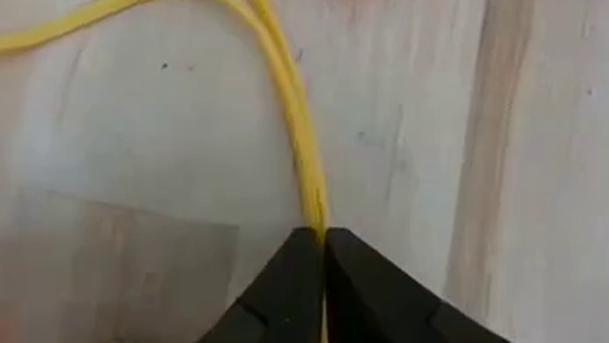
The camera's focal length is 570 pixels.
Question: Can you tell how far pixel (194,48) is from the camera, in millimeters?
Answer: 108mm

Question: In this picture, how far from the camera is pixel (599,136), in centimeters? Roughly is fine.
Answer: 13cm

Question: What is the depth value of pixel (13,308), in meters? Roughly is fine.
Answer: 0.10m

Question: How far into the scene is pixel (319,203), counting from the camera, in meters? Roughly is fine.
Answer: 0.11m

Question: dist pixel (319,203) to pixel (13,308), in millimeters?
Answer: 57mm

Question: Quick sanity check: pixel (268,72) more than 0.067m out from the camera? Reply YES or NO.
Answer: YES

